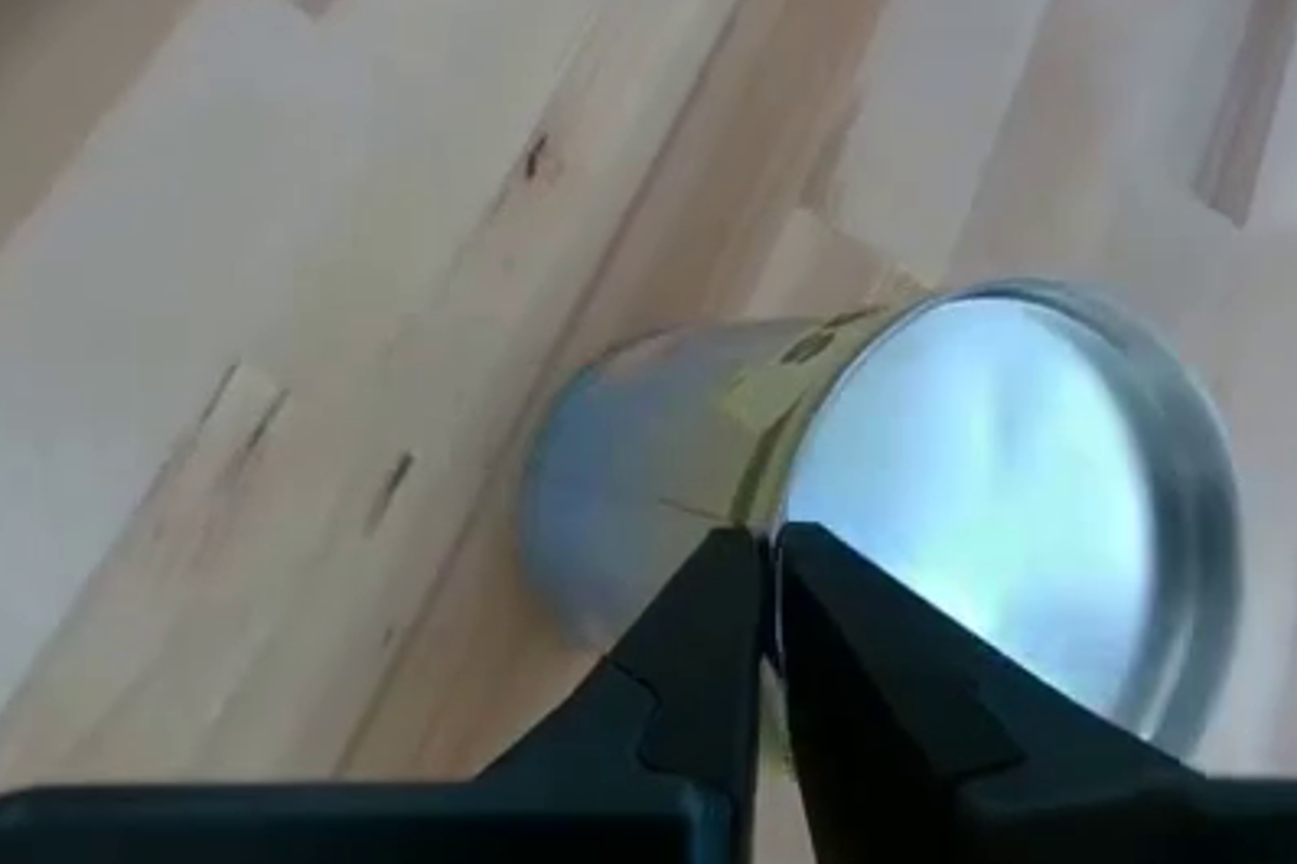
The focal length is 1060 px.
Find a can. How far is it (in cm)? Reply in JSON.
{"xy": [979, 425], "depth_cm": 14.2}
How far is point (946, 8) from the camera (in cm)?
29.0
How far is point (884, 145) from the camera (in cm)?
27.2
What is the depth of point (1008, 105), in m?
0.291
